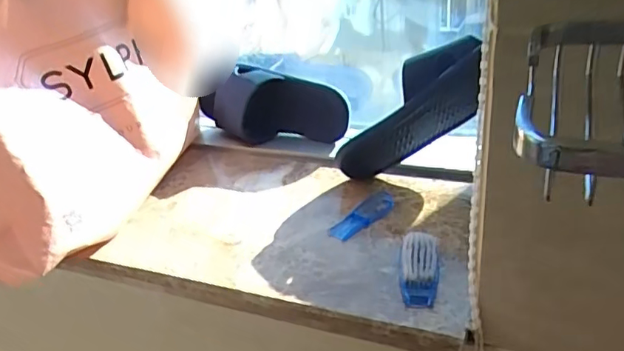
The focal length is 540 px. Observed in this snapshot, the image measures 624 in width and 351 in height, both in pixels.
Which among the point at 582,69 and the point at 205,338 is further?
the point at 205,338

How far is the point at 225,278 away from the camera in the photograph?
1.978 ft

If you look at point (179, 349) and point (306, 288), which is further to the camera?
point (179, 349)

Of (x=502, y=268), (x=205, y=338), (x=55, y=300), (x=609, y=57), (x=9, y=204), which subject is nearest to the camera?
(x=609, y=57)

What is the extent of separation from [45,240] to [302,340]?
30.3 cm

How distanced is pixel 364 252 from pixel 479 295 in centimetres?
15.2

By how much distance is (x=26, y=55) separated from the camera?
621mm

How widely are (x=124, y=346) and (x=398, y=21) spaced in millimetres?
1904

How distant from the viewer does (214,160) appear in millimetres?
805

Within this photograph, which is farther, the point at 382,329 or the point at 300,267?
the point at 300,267

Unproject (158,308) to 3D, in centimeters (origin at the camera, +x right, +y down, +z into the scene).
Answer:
(-20.2, 17.5, 70.8)

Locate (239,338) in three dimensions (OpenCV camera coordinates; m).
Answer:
(-0.090, 0.203, 0.669)

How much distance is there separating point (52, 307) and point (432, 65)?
24.76 inches

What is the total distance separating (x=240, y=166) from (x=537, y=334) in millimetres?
465

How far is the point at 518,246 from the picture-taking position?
1.449 ft

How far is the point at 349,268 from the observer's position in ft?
1.89

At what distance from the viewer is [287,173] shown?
0.76m

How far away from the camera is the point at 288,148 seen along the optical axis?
787mm

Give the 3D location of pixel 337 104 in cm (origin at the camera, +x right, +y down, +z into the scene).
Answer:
(3.8, -10.6, 79.6)

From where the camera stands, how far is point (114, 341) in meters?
0.78

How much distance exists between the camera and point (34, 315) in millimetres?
813

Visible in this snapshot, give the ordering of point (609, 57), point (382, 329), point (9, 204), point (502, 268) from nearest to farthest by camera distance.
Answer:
point (609, 57) < point (502, 268) < point (382, 329) < point (9, 204)

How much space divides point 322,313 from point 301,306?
0.03 metres
